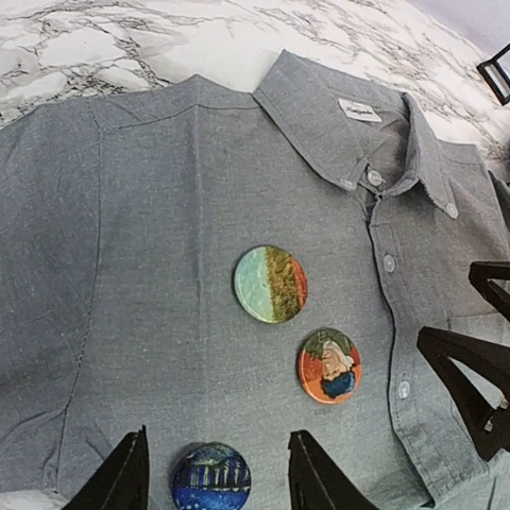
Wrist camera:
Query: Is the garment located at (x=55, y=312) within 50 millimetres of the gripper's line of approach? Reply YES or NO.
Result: NO.
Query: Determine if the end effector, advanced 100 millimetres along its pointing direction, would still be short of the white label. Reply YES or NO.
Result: YES.
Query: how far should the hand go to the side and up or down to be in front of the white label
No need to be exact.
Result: Right by 110 millimetres and up by 91 millimetres.
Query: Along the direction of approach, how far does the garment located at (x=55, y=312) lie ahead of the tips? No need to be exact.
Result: ~75 millimetres.
